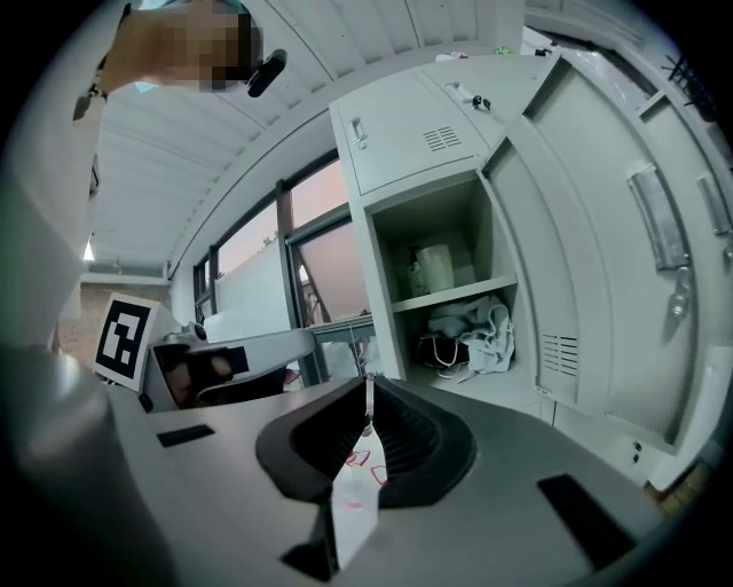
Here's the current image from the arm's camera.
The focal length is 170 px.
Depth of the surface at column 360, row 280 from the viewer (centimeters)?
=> Approximately 128.1 cm
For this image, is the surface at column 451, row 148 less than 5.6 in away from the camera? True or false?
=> False
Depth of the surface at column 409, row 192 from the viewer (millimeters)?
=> Approximately 317 mm
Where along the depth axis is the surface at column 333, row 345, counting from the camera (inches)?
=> Approximately 54.8 in
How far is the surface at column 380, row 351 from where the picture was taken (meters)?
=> Approximately 0.321 m
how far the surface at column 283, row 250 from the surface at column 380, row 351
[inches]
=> Approximately 52.2 in
